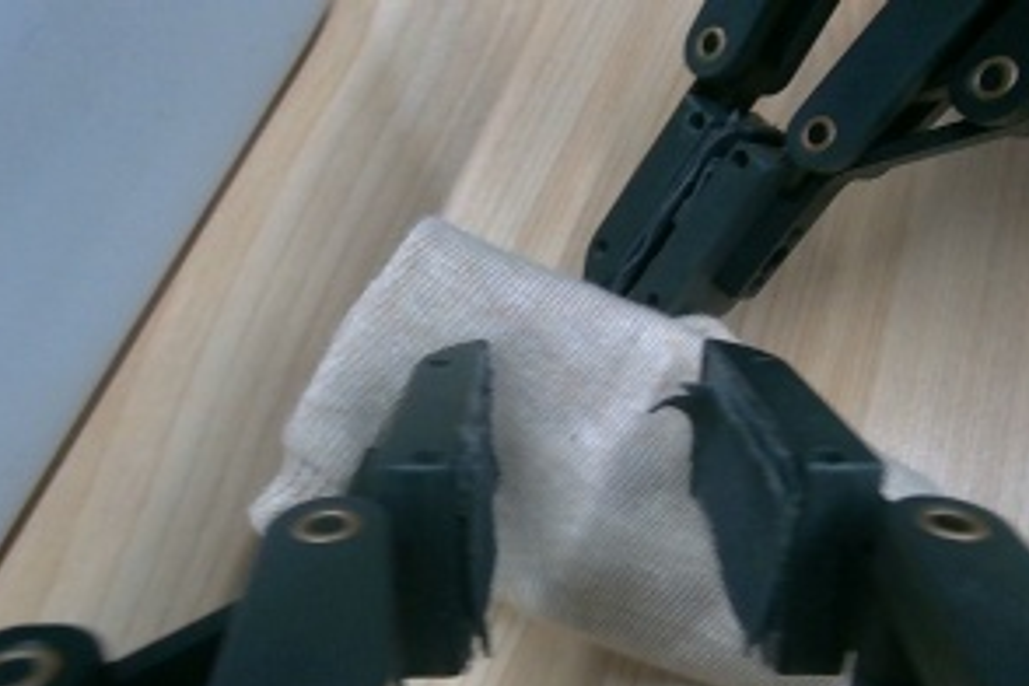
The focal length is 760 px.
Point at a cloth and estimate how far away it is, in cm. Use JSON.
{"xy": [607, 565], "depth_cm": 10.0}
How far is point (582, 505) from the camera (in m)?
0.10
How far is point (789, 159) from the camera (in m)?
0.11
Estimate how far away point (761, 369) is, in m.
0.09
